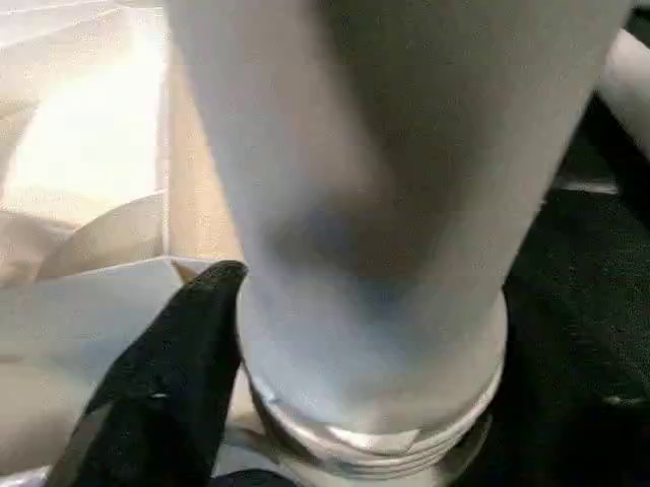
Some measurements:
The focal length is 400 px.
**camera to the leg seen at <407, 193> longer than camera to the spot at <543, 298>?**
nope

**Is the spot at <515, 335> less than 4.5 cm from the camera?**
nope

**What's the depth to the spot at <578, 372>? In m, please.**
0.065 m

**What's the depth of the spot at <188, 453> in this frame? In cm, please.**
6.4 cm

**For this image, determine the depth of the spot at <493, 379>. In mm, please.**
75 mm

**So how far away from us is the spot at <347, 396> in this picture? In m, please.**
0.074 m

